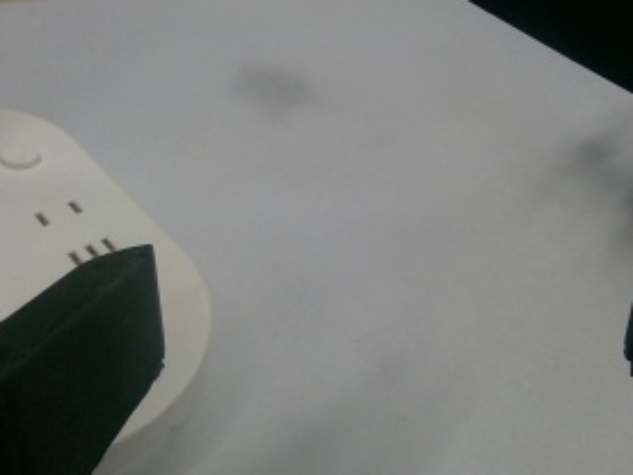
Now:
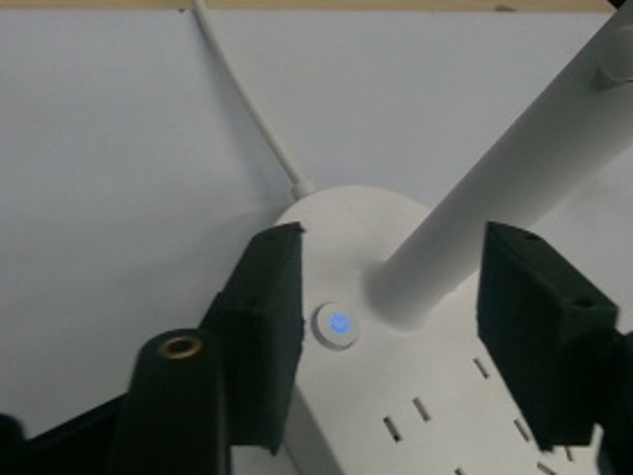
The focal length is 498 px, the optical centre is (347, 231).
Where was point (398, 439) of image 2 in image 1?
out of view
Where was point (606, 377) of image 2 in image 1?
on the gripper
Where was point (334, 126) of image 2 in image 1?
out of view
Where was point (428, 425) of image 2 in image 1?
out of view
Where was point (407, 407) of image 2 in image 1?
out of view
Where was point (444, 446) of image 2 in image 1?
out of view
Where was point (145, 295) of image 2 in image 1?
out of view
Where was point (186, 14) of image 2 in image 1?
out of view
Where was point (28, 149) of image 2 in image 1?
out of view
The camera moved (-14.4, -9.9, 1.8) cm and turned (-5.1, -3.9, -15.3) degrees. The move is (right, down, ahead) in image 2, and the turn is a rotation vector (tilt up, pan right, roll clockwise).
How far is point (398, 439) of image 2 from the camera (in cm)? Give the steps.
In image 1: out of view, so can't triangulate
Estimated depth ≈ 15.0 cm
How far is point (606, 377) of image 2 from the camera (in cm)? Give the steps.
In image 1: it moves with the camera, so can't triangulate
Estimated depth ≈ 7.2 cm
